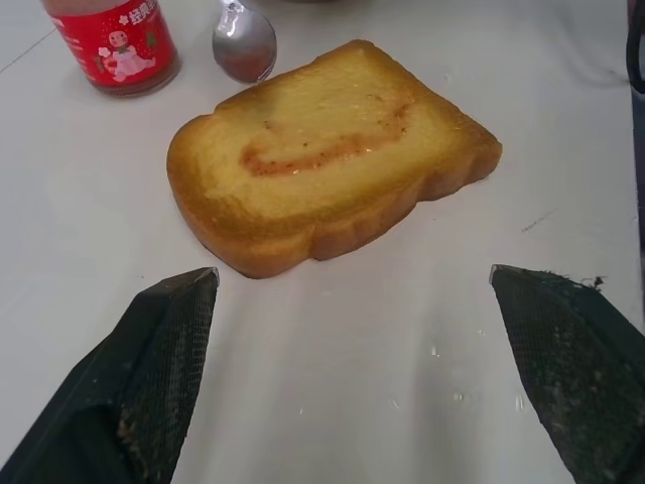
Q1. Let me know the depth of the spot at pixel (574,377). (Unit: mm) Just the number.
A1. 69

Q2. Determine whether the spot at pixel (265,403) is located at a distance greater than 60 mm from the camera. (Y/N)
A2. Y

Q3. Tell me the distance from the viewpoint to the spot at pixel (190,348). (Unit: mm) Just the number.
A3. 82

